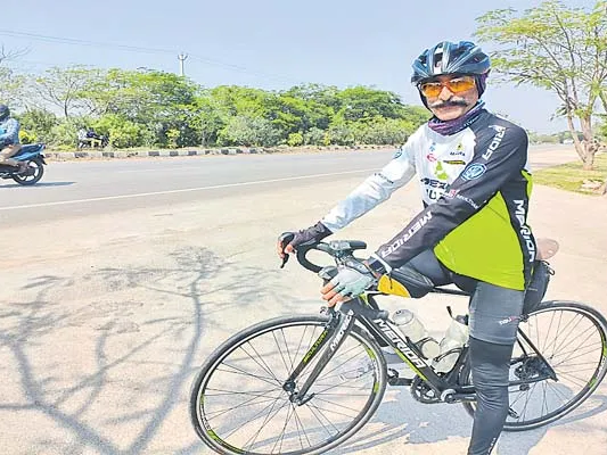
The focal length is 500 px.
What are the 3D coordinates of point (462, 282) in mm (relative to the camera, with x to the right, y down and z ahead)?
(653, 227, 2080)

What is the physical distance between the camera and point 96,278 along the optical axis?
4420mm

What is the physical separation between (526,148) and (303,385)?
1.33 meters

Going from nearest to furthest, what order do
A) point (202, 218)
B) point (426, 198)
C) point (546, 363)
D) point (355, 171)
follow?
point (426, 198) → point (546, 363) → point (202, 218) → point (355, 171)

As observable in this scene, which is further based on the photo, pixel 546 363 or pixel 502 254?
pixel 546 363

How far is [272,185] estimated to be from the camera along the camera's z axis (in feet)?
38.2

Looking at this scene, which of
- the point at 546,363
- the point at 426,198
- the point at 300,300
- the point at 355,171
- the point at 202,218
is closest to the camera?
the point at 426,198

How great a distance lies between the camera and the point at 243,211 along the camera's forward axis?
808 centimetres

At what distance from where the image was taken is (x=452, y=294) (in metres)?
2.16

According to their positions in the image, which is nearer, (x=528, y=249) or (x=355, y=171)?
(x=528, y=249)

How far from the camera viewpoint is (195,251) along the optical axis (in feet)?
17.8

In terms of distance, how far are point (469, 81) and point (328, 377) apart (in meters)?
1.51

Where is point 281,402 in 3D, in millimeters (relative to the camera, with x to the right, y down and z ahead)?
(-110, 878, 2498)

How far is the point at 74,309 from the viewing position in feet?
12.1

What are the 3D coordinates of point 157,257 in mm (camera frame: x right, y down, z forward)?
(-1525, 316, 5138)

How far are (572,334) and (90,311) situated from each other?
321cm

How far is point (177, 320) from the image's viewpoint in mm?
3593

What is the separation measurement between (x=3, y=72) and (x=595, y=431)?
29.6 meters

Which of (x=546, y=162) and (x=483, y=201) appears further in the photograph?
(x=546, y=162)

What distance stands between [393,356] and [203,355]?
1.38 metres

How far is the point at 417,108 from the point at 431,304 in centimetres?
6714

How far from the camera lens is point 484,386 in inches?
81.4

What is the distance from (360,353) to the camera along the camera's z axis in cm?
223
